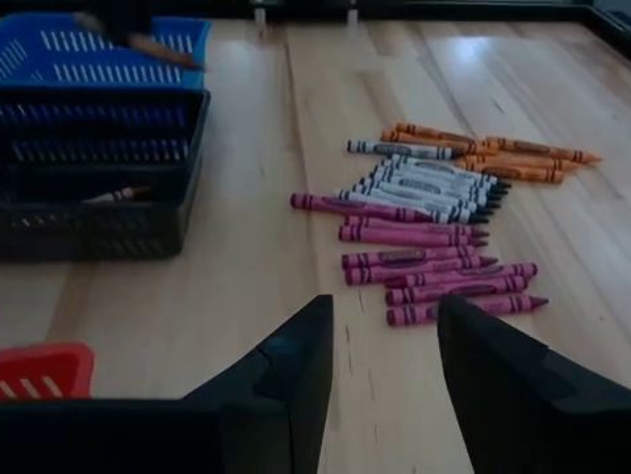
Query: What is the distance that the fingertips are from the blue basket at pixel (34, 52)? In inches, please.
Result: 14.9in
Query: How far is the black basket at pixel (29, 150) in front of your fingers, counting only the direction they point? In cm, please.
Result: 18.7cm
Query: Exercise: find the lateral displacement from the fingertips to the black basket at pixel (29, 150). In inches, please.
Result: 8.7in to the left
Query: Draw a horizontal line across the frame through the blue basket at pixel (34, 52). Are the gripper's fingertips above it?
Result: no
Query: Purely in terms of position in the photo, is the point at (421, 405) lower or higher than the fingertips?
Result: lower
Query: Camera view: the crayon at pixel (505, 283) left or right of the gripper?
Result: right
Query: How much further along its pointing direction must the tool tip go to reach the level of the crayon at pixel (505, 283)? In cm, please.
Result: 11.9cm
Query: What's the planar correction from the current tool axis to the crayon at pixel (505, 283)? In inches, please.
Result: 3.1in to the right, 2.0in down
